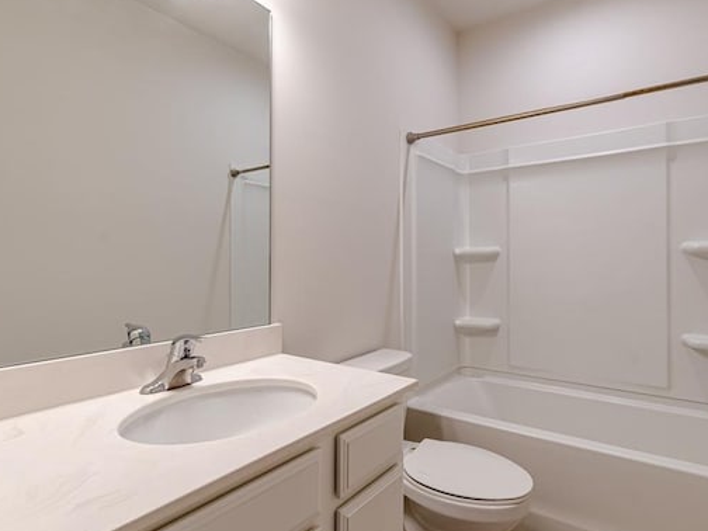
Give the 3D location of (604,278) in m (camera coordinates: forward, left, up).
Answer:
(2.06, -1.38, -0.07)

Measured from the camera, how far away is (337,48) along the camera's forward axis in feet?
5.35

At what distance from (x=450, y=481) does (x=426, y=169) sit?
1.56 m

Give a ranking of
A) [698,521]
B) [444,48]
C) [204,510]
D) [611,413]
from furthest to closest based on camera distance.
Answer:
[444,48]
[611,413]
[698,521]
[204,510]

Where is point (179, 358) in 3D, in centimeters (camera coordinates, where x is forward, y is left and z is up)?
(101, 43, -23)

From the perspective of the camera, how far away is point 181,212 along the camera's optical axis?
1.16 meters

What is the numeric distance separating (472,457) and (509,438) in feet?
0.80

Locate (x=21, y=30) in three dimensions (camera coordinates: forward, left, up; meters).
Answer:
(0.89, 0.69, 0.49)

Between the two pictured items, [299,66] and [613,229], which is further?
[613,229]

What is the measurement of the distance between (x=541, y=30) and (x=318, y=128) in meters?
1.70

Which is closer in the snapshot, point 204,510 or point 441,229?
point 204,510

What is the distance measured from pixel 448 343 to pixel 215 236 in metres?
1.66

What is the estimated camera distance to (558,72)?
2.24 meters

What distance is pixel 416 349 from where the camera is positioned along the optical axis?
211cm

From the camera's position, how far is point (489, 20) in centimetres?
246

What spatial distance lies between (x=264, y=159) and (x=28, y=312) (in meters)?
0.75

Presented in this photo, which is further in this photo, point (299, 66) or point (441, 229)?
point (441, 229)

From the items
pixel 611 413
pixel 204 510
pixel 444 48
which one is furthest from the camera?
pixel 444 48

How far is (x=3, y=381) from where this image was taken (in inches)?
32.8

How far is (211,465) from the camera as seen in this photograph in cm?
61

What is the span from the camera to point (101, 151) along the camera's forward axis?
3.28 feet

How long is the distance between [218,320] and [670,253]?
212cm

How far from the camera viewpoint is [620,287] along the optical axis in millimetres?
2014
